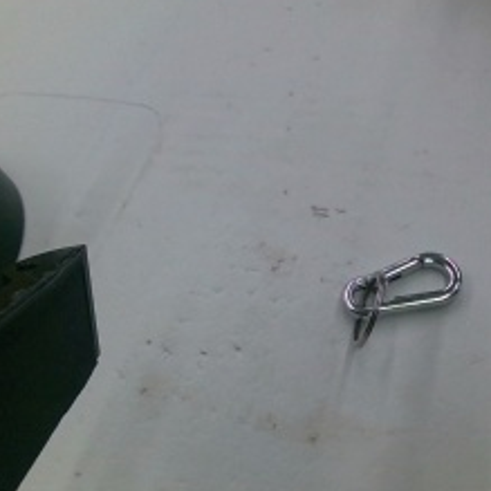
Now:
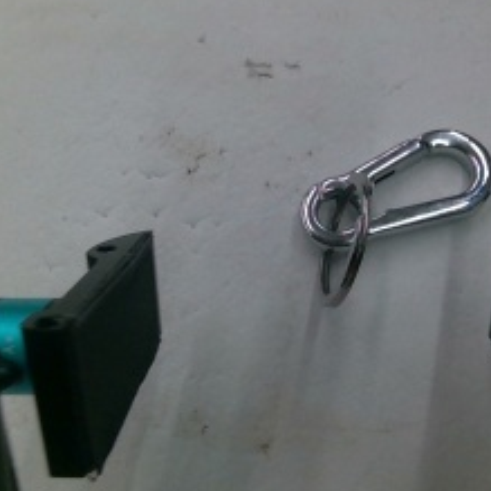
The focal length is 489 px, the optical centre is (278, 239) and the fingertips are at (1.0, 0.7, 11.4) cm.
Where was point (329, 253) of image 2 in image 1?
[359, 320]
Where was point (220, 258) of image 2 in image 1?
[290, 322]
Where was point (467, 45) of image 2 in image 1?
[448, 205]
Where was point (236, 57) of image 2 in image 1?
[306, 203]
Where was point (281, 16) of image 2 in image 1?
[335, 182]
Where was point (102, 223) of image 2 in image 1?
[215, 296]
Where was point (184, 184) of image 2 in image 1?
[270, 276]
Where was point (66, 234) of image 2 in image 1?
[193, 302]
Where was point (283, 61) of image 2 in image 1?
[335, 208]
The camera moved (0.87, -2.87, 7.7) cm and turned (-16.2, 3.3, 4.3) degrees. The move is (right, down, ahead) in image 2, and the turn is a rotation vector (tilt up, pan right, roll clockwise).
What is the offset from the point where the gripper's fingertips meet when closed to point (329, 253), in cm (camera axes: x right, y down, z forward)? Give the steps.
Same point in image 1: (359, 320)
Lens distortion: small
Corrected for the turn = (359, 320) rotated by (16.2, -3.3, -4.3) degrees = (330, 176)
Disparity in y = 176 - 253 = -77 px
Pixels from centre = 176 - 239 = -63 px
Depth = (focal length * move down - pixels from centre * move ahead) / disparity = (489 * (-2.87) - (-63) * 7.7) / (-77) = (-1403.43 - (-485.1)) / (-77) = -918.33 / (-77) = 11.9 cm
Right of the camera = (x - centre x) * depth / focal length = (329 - 278) * 11.9 / 489 = 1.2 cm
Down from the camera = (y - centre y) * depth / focal length = (253 - 239) * 11.9 / 489 = 0.3 cm
From the fingertips = (right, down, depth) - fingertips = (1.2, 0.3, 11.9) - (1.0, 0.7, 11.4) = (0.2, -0.4, 0.5) cm
Would closing now pinch that exact spot? maybe
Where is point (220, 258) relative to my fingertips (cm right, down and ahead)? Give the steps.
Same point in image 1: (290, 322)
Lens distortion: small
Corrected for the turn = (290, 322) rotated by (16.2, -3.3, -4.3) degrees = (263, 183)
Disparity in y = 183 - 258 = -75 px
Pixels from centre = 183 - 239 = -56 px
Depth = (focal length * move down - pixels from centre * move ahead) / disparity = (489 * (-2.87) - (-56) * 7.7) / (-75) = (-1403.43 - (-431.2)) / (-75) = -972.23 / (-75) = 13.0 cm
Right of the camera = (x - centre x) * depth / focal length = (220 - 278) * 13.0 / 489 = -1.5 cm
Down from the camera = (y - centre y) * depth / focal length = (258 - 239) * 13.0 / 489 = 0.5 cm
From the fingertips = (right, down, depth) - fingertips = (-1.5, 0.5, 13.0) - (1.0, 0.7, 11.4) = (-2.5, -0.2, 1.6) cm
Would closing now pinch that exact spot? no
